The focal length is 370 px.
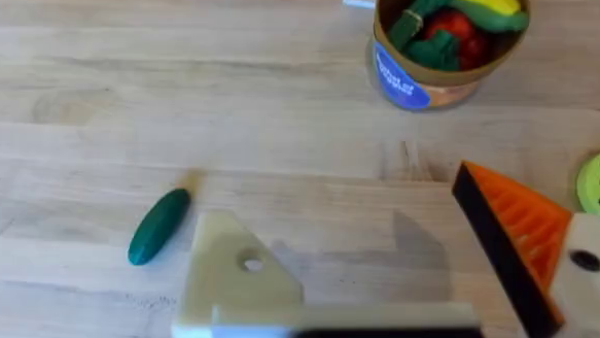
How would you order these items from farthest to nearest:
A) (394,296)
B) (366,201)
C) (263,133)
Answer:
(263,133), (366,201), (394,296)

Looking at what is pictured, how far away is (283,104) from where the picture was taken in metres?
0.48

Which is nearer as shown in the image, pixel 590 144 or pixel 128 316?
pixel 128 316

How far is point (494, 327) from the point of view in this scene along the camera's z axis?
0.37 meters

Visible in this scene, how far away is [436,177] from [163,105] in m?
0.35

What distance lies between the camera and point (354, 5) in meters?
0.53

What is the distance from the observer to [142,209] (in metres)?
0.43

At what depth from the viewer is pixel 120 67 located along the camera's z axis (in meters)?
0.51

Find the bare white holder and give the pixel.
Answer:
[236, 273]

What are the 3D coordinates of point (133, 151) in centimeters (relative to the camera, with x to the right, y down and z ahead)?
(-20.9, -2.1, 46.2)

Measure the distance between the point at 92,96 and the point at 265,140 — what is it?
24.8cm

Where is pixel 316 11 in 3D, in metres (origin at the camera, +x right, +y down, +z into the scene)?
(0.023, -0.221, 0.532)

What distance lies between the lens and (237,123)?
470mm

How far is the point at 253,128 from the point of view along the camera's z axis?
18.34 inches

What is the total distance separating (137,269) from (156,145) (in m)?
0.15

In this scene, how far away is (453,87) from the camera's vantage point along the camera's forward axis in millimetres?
390

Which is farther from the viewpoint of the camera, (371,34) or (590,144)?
(371,34)

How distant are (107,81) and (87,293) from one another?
0.28 meters
